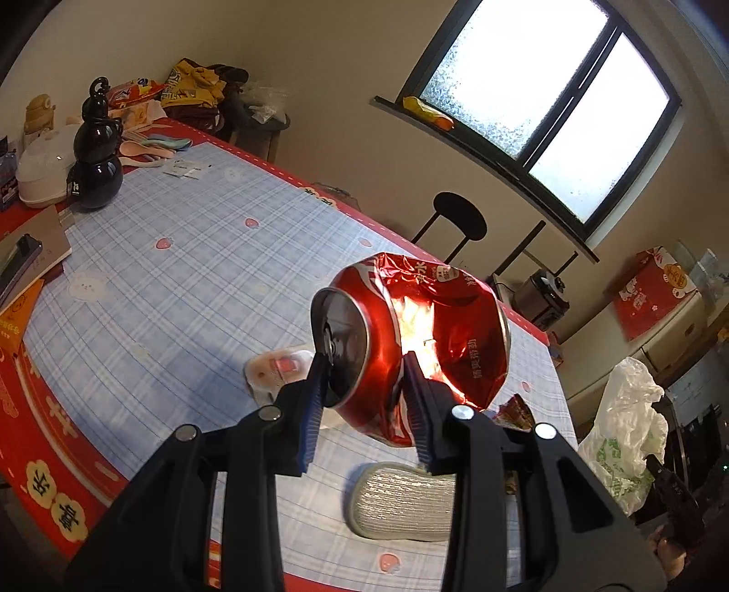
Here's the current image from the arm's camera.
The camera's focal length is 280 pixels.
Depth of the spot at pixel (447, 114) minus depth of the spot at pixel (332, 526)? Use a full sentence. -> Compared with the spot at pixel (332, 526), the spot at pixel (447, 114) is farther from the lens by 91.7 centimetres.
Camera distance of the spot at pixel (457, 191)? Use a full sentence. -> The range from the camera to the spot at pixel (457, 191) is 126.7 centimetres.
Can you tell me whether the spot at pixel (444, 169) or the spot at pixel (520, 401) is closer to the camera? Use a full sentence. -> Of the spot at pixel (444, 169) and the spot at pixel (520, 401), nearest the camera position is the spot at pixel (520, 401).
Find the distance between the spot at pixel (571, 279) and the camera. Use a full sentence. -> The distance from the camera to the spot at pixel (571, 279) comes out to 144.3 centimetres.
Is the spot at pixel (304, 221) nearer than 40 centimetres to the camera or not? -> no
